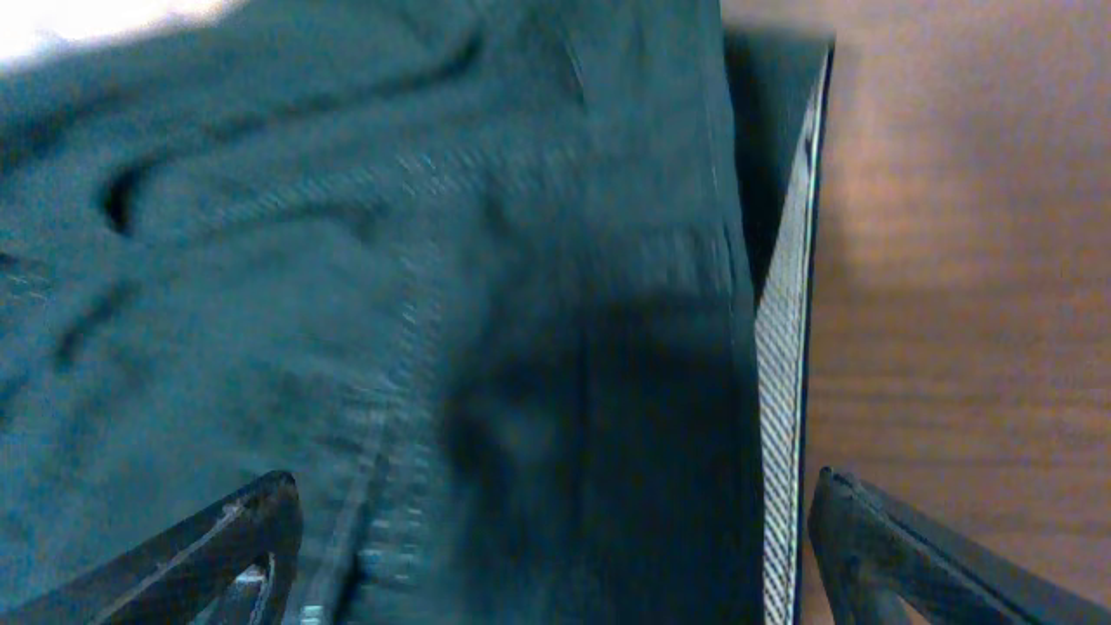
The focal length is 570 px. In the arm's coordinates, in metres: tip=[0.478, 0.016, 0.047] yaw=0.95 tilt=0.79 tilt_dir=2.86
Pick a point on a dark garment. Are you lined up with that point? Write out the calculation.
Dark garment: pixel (464, 348)
Going straight down, the gripper lands at: (613, 507)
Error right in the picture ≈ -0.043 m
Error up in the picture ≈ 0.043 m
Picture right, in the arm's axes = (cos(yaw), sin(yaw)) = (cos(0.95), sin(0.95)) = (0.582, 0.813)
Picture up, in the arm's axes = (-sin(yaw), cos(yaw)) = (-0.813, 0.582)
Move = error right × picture right + error up × picture up = -0.043 × (0.582, 0.813) + 0.043 × (-0.813, 0.582) = (-0.060, -0.010) m
New position = tip + move = (0.478, 0.016) + (-0.060, -0.010) = (0.418, 0.006) m
Length of the move = √((-0.060)² + (-0.010)²) = 0.061 m
Lined up (within 0.02 m)? 0.061 ≥ 0.02, so no
